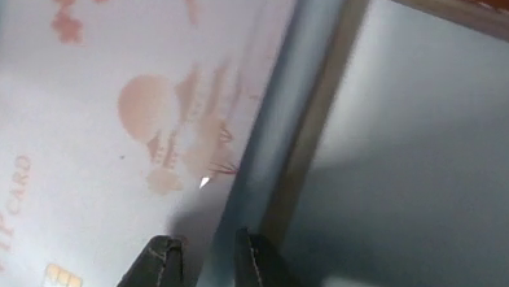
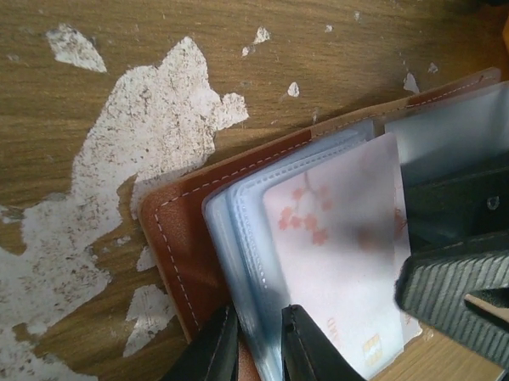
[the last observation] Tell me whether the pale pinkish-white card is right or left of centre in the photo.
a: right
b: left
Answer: a
